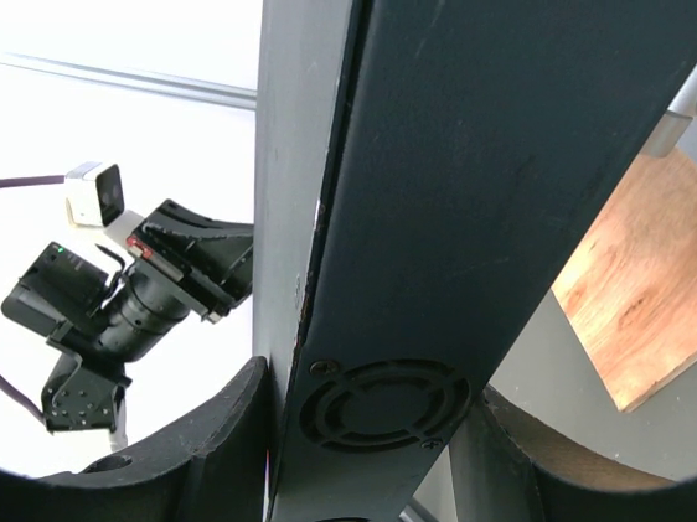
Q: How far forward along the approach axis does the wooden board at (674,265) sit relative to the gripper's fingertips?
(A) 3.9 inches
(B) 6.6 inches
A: B
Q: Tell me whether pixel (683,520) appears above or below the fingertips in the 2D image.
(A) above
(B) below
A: B
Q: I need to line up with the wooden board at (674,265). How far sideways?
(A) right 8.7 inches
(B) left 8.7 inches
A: A
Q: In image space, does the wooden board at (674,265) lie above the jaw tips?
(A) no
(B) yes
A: B
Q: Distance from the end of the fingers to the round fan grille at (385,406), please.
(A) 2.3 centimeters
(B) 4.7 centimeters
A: B
